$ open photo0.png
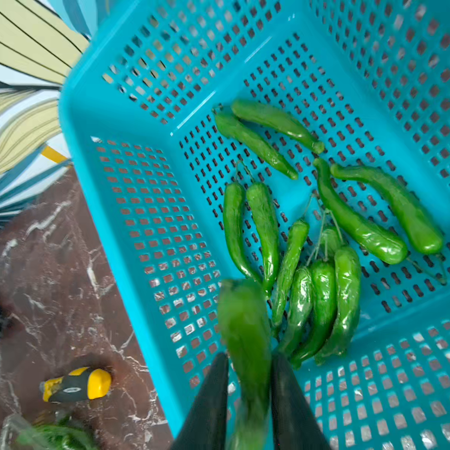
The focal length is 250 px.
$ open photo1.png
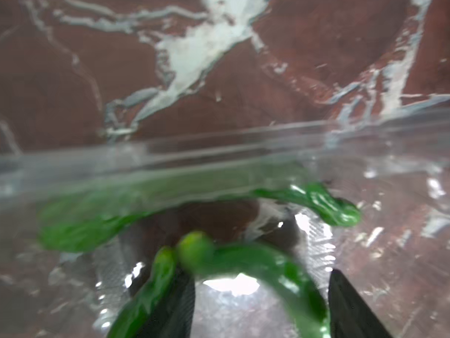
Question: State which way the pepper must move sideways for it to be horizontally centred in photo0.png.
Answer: left

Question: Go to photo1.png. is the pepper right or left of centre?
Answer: left

